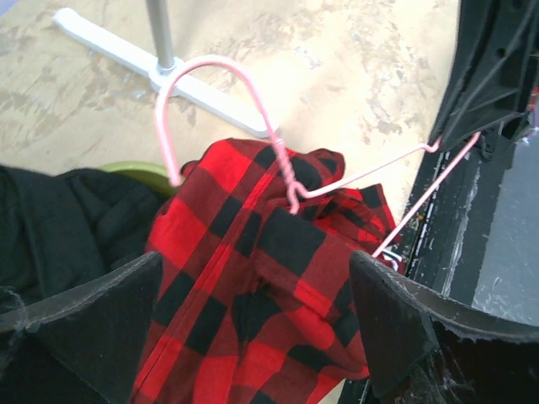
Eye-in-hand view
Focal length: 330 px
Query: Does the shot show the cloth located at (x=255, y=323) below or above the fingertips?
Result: In the shot, the cloth located at (x=255, y=323) is below the fingertips.
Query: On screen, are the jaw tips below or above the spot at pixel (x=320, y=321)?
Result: In the photo, the jaw tips are above the spot at pixel (x=320, y=321).
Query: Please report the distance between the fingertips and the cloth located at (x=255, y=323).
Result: I estimate 0.102 m.
